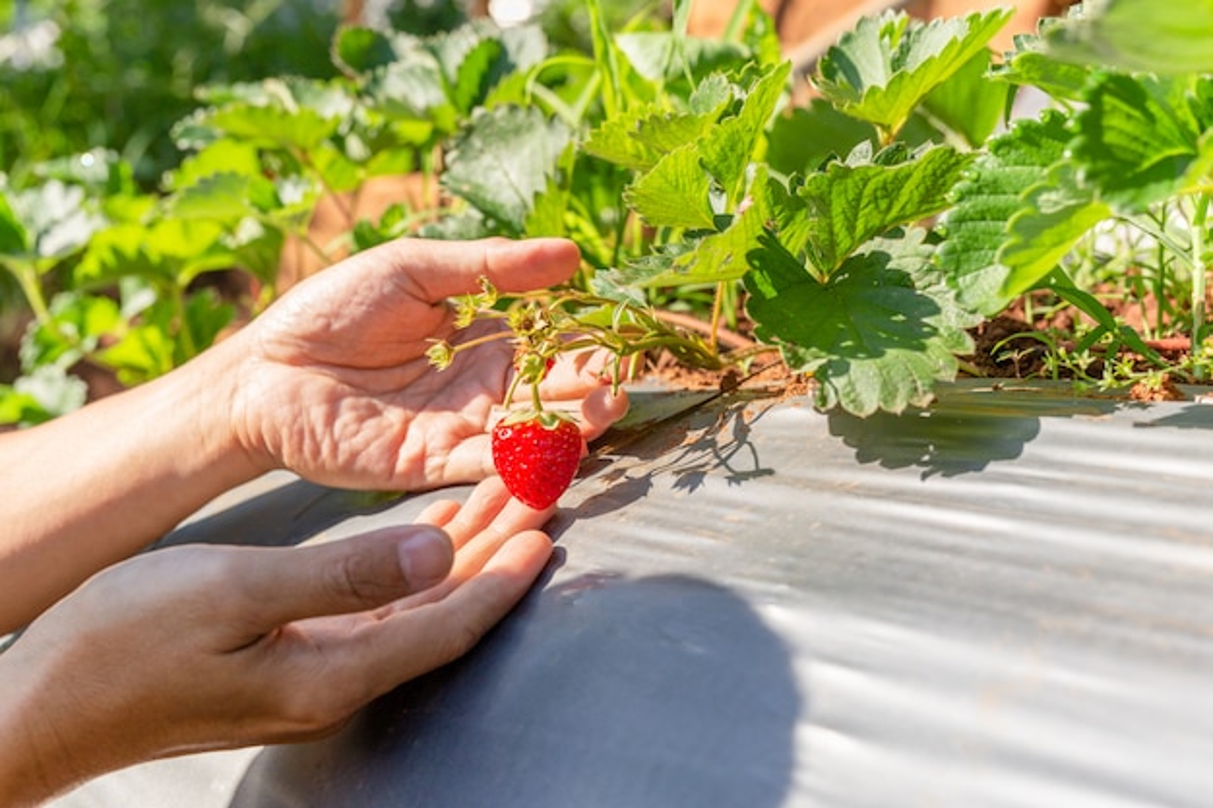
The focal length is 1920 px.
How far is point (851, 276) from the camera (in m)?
0.620
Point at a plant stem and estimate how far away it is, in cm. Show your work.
Position in the image: (1198, 278)
Opposite edges: (1198, 378), (1202, 194)
Size in pixels = sqrt((1202 - 1198)^2 + (378 - 194)^2) = 184 px
Actual size: about 5.8 cm
Distance from the camera = focal length * actual size / size in pixels = 1920 * 5.8 / 184 = 60.5 cm
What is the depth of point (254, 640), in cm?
56.7
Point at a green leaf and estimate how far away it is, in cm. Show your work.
Position in the image: (863, 324)
Opposite edges: (746, 287), (969, 349)
Size in pixels = sqrt((969 - 746)^2 + (349 - 287)^2) = 231 px
Actual size: about 7.2 cm
Distance from the camera = focal length * actual size / size in pixels = 1920 * 7.2 / 231 = 59.8 cm
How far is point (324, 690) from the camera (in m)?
0.563
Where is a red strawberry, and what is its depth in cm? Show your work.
Position in the image: (537, 456)
Opposite edges: (528, 413), (547, 506)
Size in pixels = sqrt((547 - 528)^2 + (506 - 413)^2) = 95 px
Actual size: about 3.0 cm
Distance from the camera = focal length * actual size / size in pixels = 1920 * 3.0 / 95 = 60.6 cm
